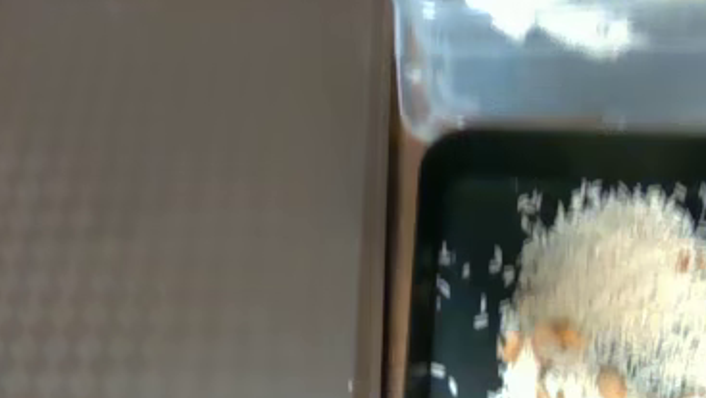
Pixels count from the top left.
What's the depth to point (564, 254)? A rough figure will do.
30 centimeters
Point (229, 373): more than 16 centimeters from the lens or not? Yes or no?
yes
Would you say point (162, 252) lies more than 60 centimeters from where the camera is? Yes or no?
no
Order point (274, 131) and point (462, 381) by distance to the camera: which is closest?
point (462, 381)
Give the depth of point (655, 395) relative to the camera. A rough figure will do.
27 centimeters
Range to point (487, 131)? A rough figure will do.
30 centimeters
